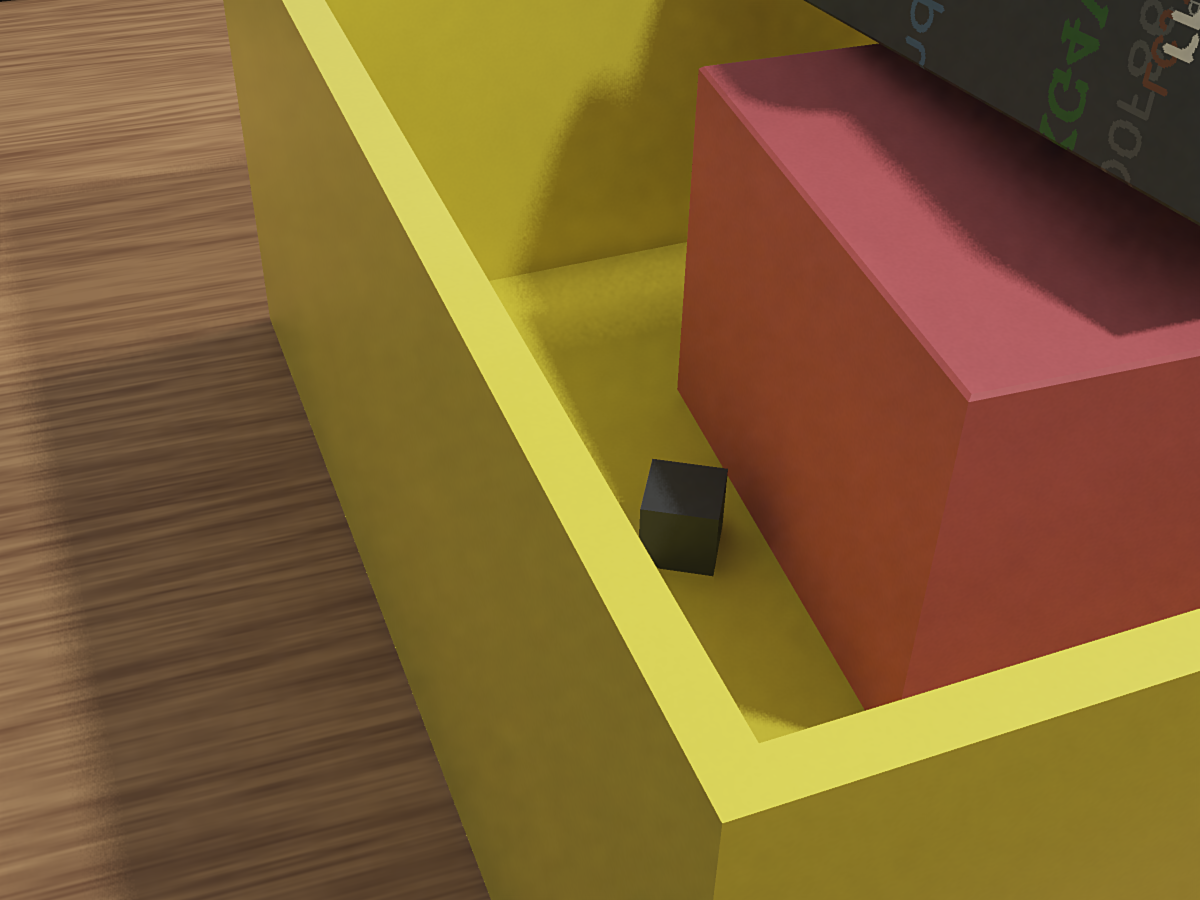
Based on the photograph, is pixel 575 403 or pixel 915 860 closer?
pixel 915 860

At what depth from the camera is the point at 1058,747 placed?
147 millimetres

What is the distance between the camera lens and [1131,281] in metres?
0.26

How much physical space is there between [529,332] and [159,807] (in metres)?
0.16

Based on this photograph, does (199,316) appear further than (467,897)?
Yes

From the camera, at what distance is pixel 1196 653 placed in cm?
15.0

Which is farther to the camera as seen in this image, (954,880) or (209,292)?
(209,292)

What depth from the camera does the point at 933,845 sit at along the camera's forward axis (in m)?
0.15

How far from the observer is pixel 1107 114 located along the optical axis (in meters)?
0.24

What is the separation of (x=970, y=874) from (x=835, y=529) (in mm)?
137

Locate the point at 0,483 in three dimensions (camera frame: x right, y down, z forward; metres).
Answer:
(-0.136, 0.008, 0.345)

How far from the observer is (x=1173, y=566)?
27.7 cm

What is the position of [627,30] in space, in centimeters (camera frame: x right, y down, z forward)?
(0.7, -10.3, 37.3)

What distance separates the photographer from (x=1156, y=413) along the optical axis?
247 mm

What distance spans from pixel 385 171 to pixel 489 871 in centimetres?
12.0

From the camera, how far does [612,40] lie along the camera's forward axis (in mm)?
373

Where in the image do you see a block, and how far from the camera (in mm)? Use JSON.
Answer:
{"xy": [683, 516], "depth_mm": 312}
